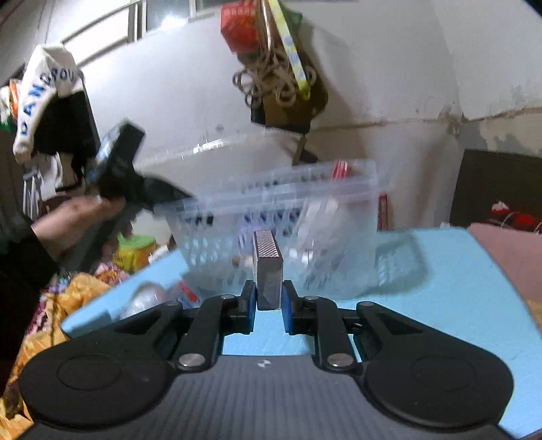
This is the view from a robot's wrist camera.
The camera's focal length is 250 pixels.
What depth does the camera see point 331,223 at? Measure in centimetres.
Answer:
22.1
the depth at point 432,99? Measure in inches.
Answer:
35.6
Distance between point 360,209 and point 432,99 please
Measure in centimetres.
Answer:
116.2
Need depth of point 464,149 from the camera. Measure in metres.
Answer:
0.938
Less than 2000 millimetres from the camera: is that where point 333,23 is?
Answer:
yes
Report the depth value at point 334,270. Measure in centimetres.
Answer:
24.3
